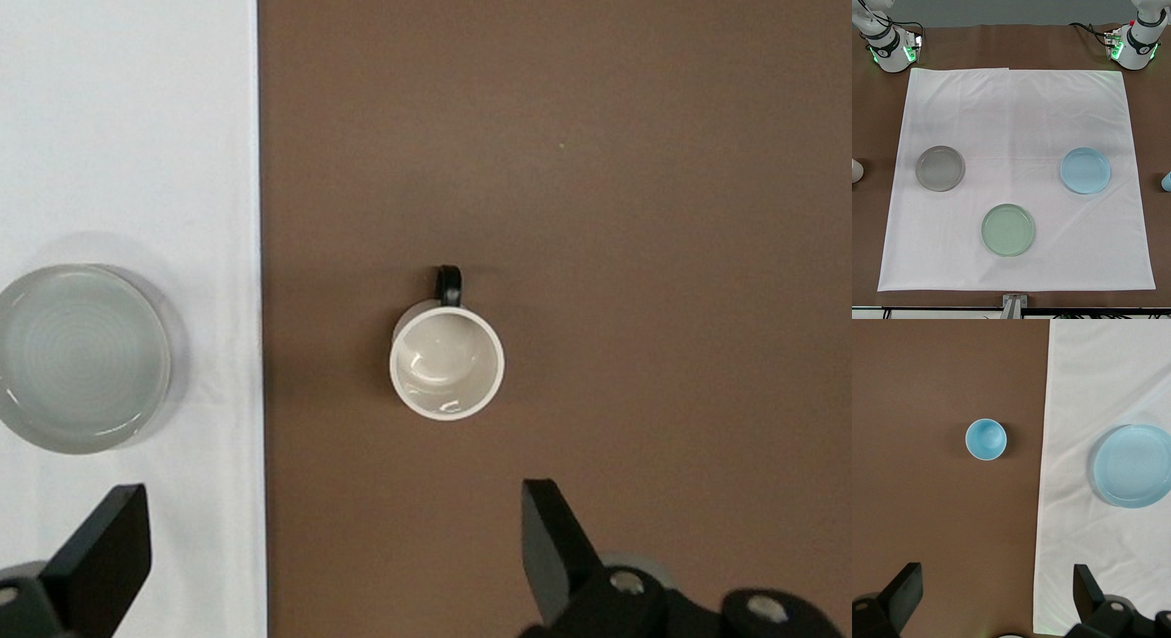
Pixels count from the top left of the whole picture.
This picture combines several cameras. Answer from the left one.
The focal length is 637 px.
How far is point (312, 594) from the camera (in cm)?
63.2
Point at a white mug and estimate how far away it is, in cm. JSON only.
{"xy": [446, 361], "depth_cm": 60.4}
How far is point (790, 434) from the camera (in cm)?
61.0
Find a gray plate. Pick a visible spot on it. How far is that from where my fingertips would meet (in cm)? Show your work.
Where the fingertips would meet: at (335, 493), depth ≈ 16.4 cm
Gray plate: at (74, 359), depth ≈ 60.9 cm
Ahead = object depth - fingertip depth = 60.9 - 16.4 = 44.5 cm
Right of the fingertips ≈ -28.2 cm
Down from the fingertips ≈ 3.4 cm
Straight-line distance = sqrt(ahead^2 + right^2 + down^2) = sqrt(44.5^2 + (-28.2)^2 + 3.4^2) = 52.8 cm
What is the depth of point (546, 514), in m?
0.128
